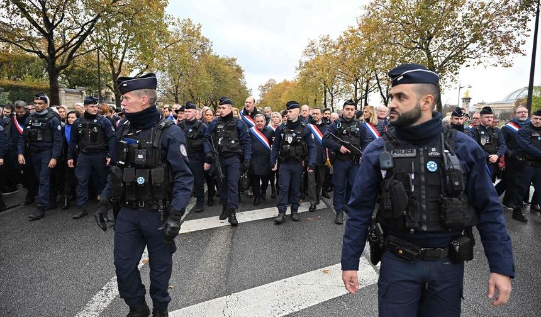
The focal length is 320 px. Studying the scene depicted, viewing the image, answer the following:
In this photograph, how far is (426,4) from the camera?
15.0m

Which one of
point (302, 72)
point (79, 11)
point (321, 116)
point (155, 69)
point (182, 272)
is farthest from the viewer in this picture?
point (302, 72)

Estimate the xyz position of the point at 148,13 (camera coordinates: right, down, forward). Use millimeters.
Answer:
(-5962, -7065, 15359)

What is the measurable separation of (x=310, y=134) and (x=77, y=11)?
556 inches

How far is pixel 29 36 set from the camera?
49.3ft

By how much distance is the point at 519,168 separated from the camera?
6051 millimetres

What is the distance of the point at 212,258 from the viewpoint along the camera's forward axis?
415cm

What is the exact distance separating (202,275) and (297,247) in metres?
1.46

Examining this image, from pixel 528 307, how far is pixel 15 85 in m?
34.0

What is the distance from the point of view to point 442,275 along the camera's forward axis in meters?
1.82

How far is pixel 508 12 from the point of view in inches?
577

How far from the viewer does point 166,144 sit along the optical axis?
289cm

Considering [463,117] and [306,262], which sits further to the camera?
[463,117]

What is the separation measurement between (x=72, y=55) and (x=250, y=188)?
46.4ft

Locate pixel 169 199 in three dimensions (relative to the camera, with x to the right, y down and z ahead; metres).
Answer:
(-0.99, 0.40, 3.09)

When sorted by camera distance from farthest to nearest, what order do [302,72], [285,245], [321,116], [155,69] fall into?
[302,72]
[155,69]
[321,116]
[285,245]

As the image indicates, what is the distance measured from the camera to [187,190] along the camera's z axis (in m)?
2.87

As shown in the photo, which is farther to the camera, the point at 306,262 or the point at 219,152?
the point at 219,152

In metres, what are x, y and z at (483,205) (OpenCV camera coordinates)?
(1.26, 0.28, 1.86)

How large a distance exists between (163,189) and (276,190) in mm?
5651

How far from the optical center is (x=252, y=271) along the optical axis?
149 inches

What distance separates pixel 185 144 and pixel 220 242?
2.19 meters
